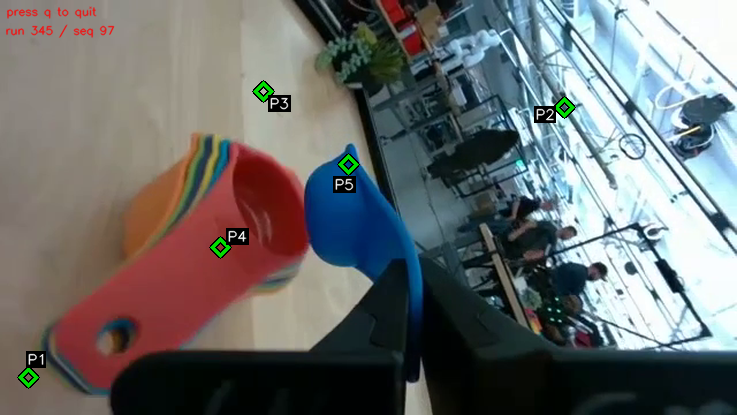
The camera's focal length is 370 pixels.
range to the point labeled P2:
4.31 meters
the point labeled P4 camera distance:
0.15 meters
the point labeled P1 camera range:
0.13 meters
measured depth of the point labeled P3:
0.38 meters
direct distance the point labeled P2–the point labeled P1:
4.98 meters
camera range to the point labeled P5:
0.12 meters
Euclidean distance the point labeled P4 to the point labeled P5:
0.06 meters
